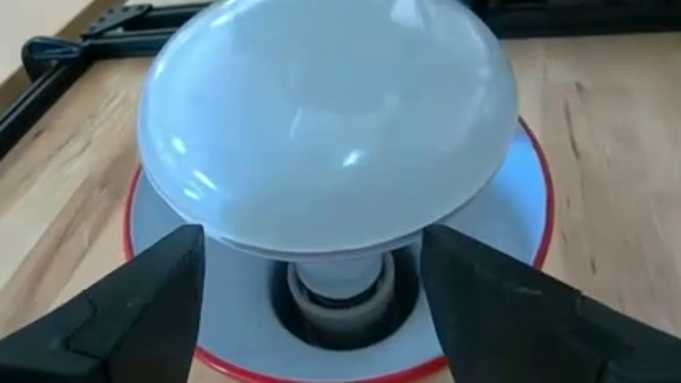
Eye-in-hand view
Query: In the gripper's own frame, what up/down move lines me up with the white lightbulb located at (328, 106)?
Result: up: 2.4 centimetres
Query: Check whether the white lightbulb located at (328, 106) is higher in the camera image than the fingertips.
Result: yes
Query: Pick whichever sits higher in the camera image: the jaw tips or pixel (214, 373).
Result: the jaw tips
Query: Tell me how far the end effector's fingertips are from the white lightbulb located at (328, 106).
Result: 3.3 centimetres
